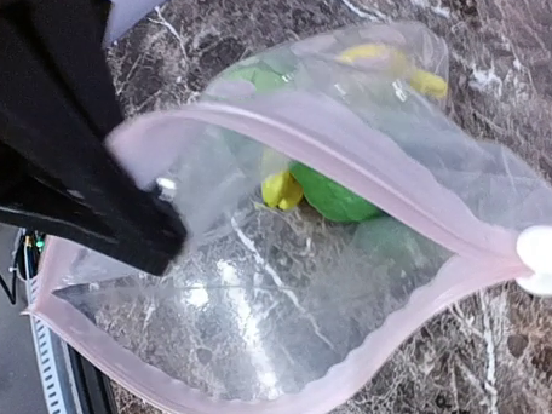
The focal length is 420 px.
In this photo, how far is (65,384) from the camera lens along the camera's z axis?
41.4 centimetres

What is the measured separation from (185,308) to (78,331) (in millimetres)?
212

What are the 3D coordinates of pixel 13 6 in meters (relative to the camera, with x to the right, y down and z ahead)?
(-0.067, -0.052, 0.083)

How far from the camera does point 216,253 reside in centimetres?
37.5

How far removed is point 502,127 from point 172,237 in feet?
0.96

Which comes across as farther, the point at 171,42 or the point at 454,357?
the point at 171,42

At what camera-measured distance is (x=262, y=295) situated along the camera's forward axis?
13.47 inches

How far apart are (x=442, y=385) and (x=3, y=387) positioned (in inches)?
22.59

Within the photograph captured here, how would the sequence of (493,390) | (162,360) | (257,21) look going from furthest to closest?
(257,21) → (162,360) → (493,390)

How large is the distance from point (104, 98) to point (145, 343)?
1.117ft

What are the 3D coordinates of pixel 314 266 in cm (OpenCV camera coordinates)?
(3.1, 4.8, 33.0)

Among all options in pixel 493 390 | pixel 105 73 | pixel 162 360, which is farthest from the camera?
pixel 162 360

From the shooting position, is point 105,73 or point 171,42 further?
point 171,42

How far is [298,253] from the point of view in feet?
1.12

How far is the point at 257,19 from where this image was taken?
454 millimetres

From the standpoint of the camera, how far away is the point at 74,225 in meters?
0.10

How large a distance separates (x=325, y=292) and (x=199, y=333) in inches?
4.88

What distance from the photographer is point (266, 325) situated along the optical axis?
0.33 meters

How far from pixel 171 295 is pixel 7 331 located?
1.053 feet

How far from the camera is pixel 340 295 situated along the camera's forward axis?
0.31 meters

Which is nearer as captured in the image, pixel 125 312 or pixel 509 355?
pixel 509 355

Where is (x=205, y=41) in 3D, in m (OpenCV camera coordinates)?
(-0.088, -0.204, 0.481)

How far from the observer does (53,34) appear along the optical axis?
88 millimetres
